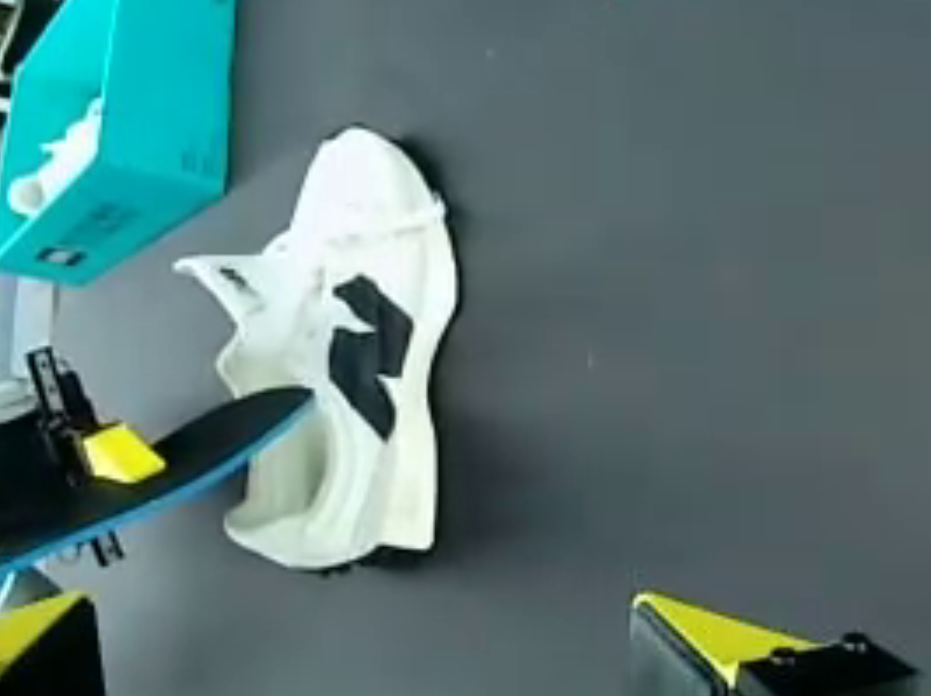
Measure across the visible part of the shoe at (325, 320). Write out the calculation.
True size: about 24.4 cm
Endpoints: (301, 189), (370, 554)
Size in pixels = sqrt((370 - 301)^2 + (554 - 189)^2) = 371 px
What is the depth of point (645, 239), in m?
0.371
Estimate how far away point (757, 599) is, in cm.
30.0
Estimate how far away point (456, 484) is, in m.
0.445
